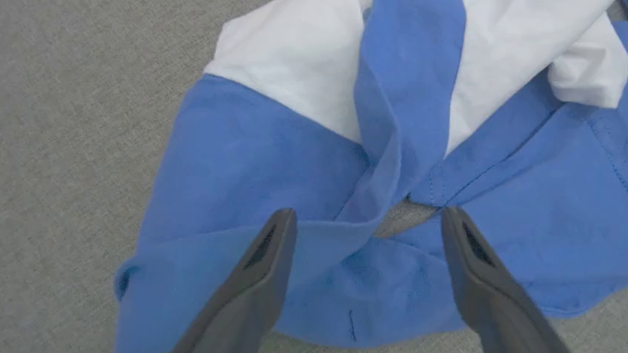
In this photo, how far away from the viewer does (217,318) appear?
2.85 inches

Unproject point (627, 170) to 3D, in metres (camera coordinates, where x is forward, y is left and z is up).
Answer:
(0.188, -0.178, 0.004)

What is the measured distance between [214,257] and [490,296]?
101 millimetres

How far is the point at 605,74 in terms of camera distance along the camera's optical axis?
0.177 meters

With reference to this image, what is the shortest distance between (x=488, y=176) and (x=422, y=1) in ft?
0.307

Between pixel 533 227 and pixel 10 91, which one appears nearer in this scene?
pixel 533 227

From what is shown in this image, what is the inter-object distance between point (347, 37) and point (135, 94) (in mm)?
113

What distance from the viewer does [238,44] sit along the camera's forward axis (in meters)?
0.194

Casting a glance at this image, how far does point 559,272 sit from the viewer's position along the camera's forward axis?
0.173 metres

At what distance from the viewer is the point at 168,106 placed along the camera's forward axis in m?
0.199

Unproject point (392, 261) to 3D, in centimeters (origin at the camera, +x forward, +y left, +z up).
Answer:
(16.7, -3.7, -4.0)

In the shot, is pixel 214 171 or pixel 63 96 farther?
pixel 63 96

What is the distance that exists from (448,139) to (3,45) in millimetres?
244

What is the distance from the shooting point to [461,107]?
17.7cm

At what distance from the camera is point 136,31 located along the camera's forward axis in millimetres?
212

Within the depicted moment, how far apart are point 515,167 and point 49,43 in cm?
26.0

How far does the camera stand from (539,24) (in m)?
0.174

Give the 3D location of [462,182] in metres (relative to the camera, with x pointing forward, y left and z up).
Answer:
(0.187, -0.079, -0.003)

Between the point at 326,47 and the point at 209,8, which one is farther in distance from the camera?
the point at 209,8

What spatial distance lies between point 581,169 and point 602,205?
0.92 inches

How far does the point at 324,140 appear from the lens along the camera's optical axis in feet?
0.619
